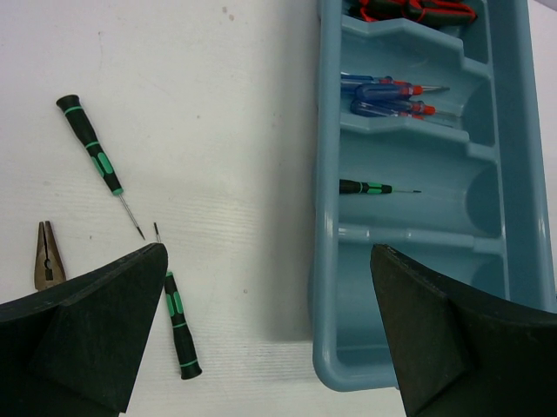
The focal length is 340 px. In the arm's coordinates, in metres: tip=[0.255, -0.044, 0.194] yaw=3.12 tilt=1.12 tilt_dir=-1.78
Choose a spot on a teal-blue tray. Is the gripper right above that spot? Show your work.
Teal-blue tray: at (476, 226)
Spot straight below the gripper: (202, 267)
Error right in the image ≈ 0.347 m
Error up in the image ≈ 0.058 m
Image right, in the arm's axes = (cos(yaw), sin(yaw)) = (cos(3.12), sin(3.12)) = (-1.000, 0.022)
Image up, in the arm's axes = (-sin(yaw), cos(yaw)) = (-0.022, -1.000)
Move = error right × image right + error up × image up = 0.347 × (-1.000, 0.022) + 0.058 × (-0.022, -1.000) = (-0.348, -0.050) m
Target = tip + move = (0.255, -0.044) + (-0.348, -0.050) = (-0.093, -0.094) m
Distance to move = √((-0.348)² + (-0.050)²) = 0.352 m
Lined up (within 0.02 m)? 0.352 ≥ 0.02, so no
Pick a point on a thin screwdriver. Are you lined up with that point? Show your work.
Thin screwdriver: at (346, 187)
Spot straight below the gripper: (202, 267)
Error right in the image ≈ 0.154 m
Error up in the image ≈ 0.091 m
Image right, in the arm's axes = (cos(yaw), sin(yaw)) = (cos(3.12), sin(3.12)) = (-1.000, 0.022)
Image up, in the arm's axes = (-sin(yaw), cos(yaw)) = (-0.022, -1.000)
Move = error right × image right + error up × image up = 0.154 × (-1.000, 0.022) + 0.091 × (-0.022, -1.000) = (-0.156, -0.088) m
Target = tip + move = (0.255, -0.044) + (-0.156, -0.088) = (0.099, -0.132) m
Distance to move = √((-0.156)² + (-0.088)²) = 0.179 m
Lined up (within 0.02 m)? 0.179 ≥ 0.02, so no
